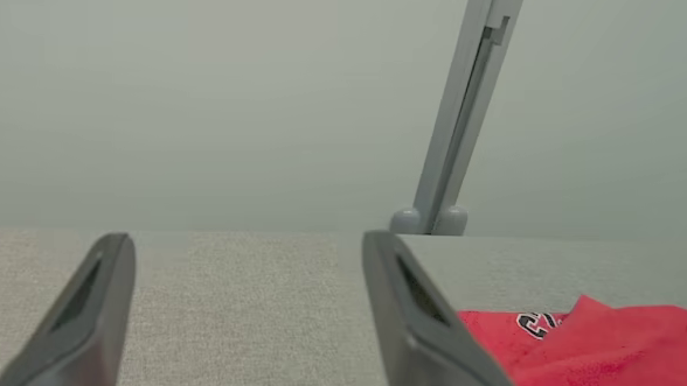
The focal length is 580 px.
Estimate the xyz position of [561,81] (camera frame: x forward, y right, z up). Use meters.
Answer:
(0.777, 0.276, 0.143)

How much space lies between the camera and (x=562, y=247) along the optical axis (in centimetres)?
52.6

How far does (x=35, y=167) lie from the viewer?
0.654 meters

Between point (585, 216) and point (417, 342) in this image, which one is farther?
point (585, 216)

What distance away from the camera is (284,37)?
0.651 m

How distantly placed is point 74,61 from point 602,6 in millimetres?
629

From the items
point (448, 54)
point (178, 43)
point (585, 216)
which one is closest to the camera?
point (178, 43)

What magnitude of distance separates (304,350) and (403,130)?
1.496 ft

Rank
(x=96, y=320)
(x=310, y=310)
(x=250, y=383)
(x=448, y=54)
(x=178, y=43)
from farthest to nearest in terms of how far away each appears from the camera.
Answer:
(x=448, y=54) → (x=178, y=43) → (x=310, y=310) → (x=250, y=383) → (x=96, y=320)

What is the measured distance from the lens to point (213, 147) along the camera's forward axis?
27.47 inches

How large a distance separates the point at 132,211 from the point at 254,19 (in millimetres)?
290

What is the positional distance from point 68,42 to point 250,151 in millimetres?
247

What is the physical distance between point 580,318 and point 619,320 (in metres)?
0.024

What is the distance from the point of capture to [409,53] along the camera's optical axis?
2.292 feet

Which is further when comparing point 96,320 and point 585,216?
point 585,216

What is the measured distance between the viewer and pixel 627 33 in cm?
76.2

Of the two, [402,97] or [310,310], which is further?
[402,97]

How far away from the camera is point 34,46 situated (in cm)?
58.5

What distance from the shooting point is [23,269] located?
37.1cm

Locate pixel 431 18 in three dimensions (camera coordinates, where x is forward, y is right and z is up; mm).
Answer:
(684, 101, 203)

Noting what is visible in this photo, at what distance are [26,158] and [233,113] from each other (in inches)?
10.01

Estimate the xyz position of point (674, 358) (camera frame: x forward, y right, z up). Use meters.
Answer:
(0.315, 0.165, -0.083)

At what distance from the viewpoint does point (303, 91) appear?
0.689 meters
